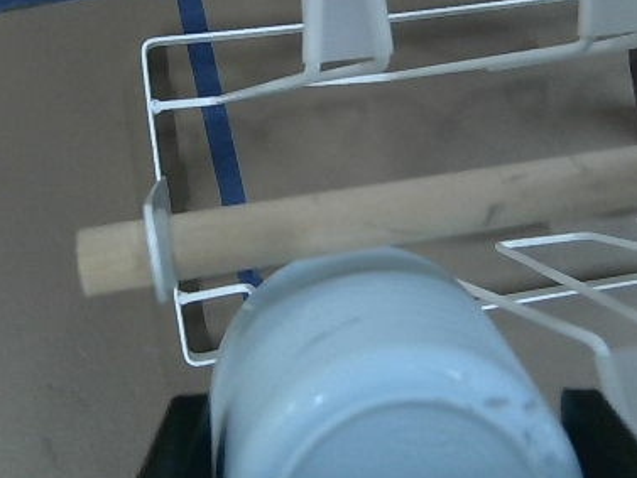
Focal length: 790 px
What direction, left or right, puts the gripper in line with the wooden dowel at (458, 203)?
Right.
Checking: how far is the IKEA cup at (391, 416) from my camera right now?
12.9 cm.
What's the straight-line gap from fingertip to the rack at (374, 17)?
8.8 cm.
Self-check: in my camera frame, up or down to aim at the IKEA cup at (391, 416)?
Up.
Where is the wooden dowel at (458, 203) vertically relative to where my hand is pointing, in the wrist camera image?
Up 4.5 cm.
how far ahead along the gripper direction is the wooden dowel at (458, 203)
0.8 cm.
